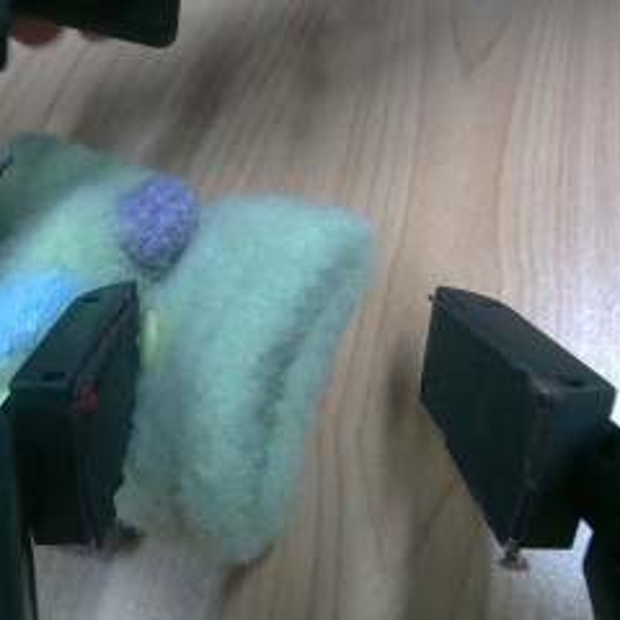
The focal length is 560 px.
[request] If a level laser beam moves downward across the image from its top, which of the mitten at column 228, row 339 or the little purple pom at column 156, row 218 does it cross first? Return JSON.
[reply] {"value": "the little purple pom"}
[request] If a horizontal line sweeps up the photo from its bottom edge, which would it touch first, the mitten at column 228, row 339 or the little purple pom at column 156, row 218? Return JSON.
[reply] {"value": "the mitten"}
